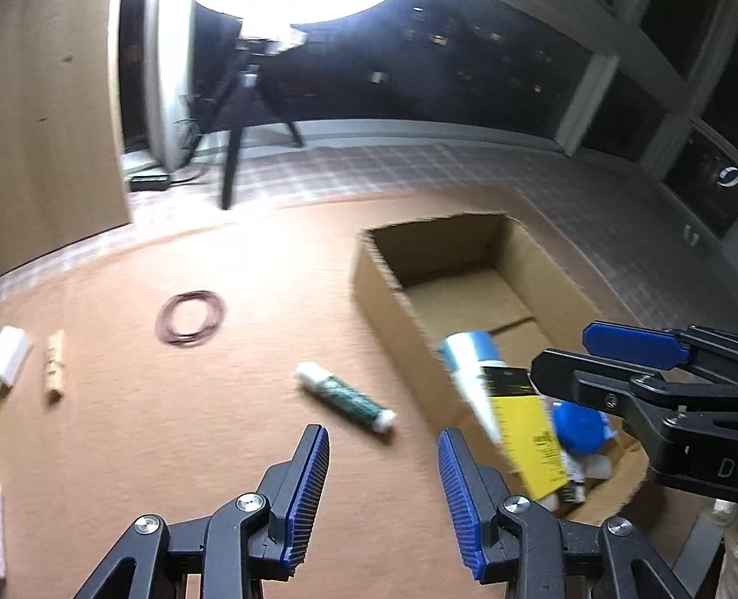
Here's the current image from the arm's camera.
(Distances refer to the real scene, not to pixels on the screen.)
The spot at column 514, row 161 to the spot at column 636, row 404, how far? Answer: about 67.0 cm
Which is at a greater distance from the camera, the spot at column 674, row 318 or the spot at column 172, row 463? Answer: the spot at column 674, row 318
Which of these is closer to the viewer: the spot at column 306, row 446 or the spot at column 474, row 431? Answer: the spot at column 306, row 446
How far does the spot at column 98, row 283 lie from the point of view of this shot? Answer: about 26.8 cm
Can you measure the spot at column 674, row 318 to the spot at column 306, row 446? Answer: about 59.7 cm
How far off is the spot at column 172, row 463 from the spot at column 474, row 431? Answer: about 19.1 cm
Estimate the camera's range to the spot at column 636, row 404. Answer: about 8.1 cm
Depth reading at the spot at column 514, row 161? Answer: about 63.6 cm
